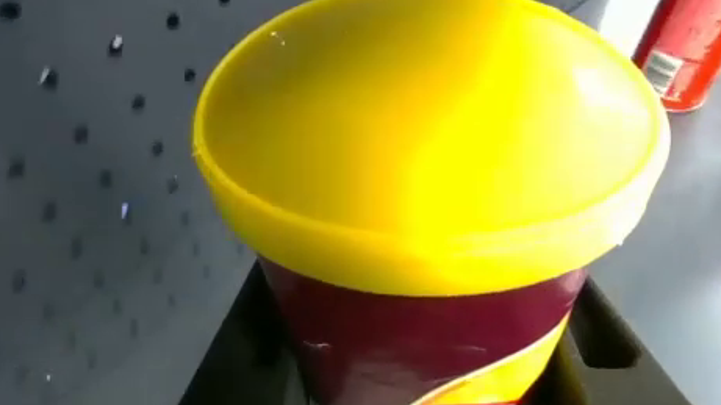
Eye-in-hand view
Query: Can you tell how far the point at 285,249 is from the camera in cm?
Result: about 5.9 cm
Query: The point at 651,402 is how far from the camera in cm?
Result: about 6.9 cm
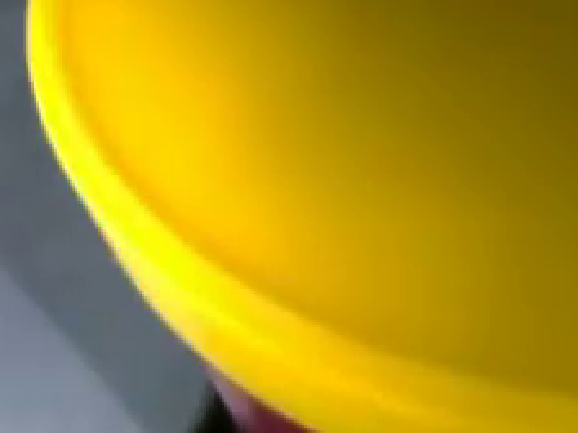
Query: Can you tell how far the point at 150,382 is from the camera in cm?
Result: about 28.6 cm
Query: The point at 96,362 is how far from the camera in cm?
Result: about 29.3 cm
